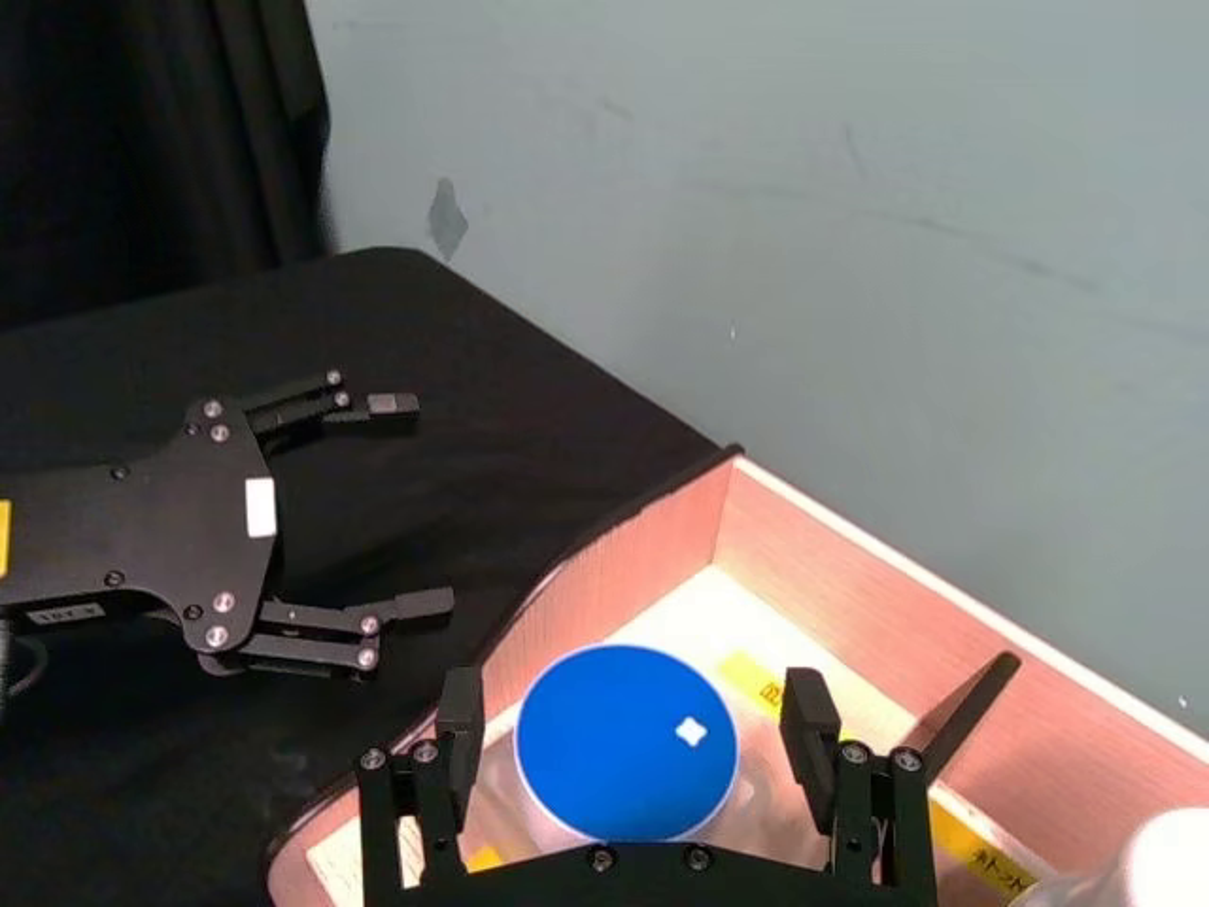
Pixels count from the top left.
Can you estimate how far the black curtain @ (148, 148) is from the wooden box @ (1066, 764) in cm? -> ~90.5 cm
